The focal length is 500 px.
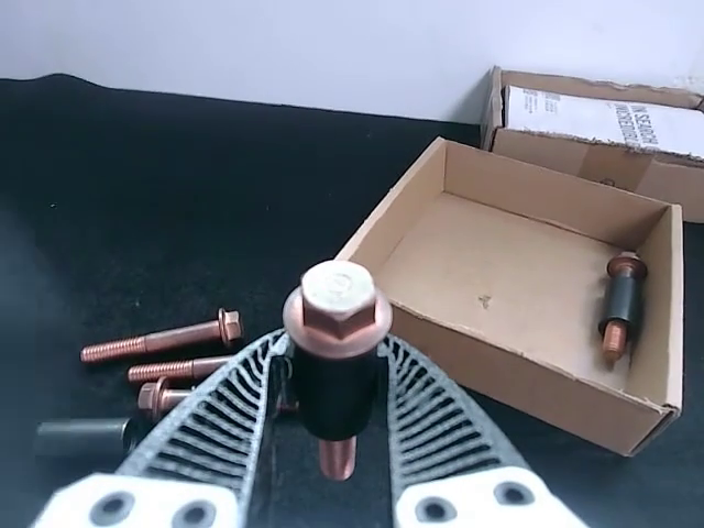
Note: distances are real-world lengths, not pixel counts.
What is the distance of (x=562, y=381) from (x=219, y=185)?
26.3 centimetres

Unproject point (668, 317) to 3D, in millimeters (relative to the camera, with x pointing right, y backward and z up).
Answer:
(149, -232, -28)

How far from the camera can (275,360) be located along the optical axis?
11.5 centimetres

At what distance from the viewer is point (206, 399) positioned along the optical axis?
9.8cm

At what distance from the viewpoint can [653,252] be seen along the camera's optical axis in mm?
287

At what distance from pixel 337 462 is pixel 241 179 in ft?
0.888

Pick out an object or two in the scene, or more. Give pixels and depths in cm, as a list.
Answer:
- sleeved bolt [334, 375]: 11.3 cm

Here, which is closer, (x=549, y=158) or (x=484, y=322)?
(x=484, y=322)

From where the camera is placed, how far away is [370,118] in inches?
17.62

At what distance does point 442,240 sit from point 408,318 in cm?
10.0

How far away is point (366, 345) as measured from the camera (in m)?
0.110

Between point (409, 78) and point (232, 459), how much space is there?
15.55 inches

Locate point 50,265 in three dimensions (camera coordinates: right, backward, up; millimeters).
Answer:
(-178, -299, -5)

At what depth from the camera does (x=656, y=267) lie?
27.4 cm

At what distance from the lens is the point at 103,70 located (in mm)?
456

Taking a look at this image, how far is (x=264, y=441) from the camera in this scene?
0.093 meters

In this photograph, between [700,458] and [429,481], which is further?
[700,458]
